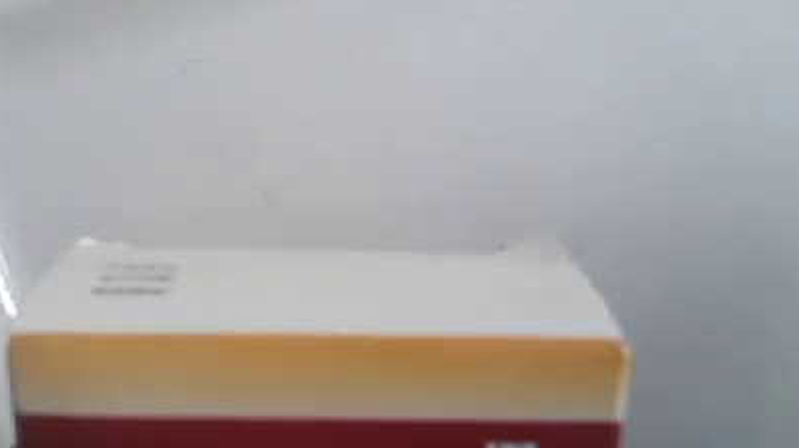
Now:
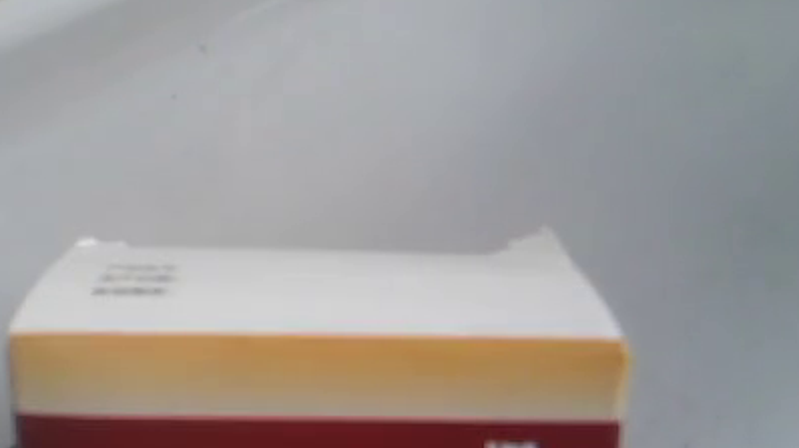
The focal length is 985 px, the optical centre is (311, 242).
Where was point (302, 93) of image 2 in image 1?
out of view
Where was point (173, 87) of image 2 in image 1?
out of view
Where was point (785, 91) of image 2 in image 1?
out of view
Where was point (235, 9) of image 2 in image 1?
out of view
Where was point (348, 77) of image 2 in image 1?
out of view
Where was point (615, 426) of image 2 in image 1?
on the gripper
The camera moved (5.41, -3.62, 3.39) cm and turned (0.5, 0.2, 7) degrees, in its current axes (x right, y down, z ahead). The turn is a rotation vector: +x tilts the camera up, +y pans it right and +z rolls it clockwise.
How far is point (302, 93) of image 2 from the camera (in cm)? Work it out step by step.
Match in image 1: out of view, so can't triangulate
Estimated depth ≈ 16.5 cm
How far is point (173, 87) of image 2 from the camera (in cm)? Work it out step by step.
Match in image 1: out of view, so can't triangulate
Estimated depth ≈ 16.1 cm
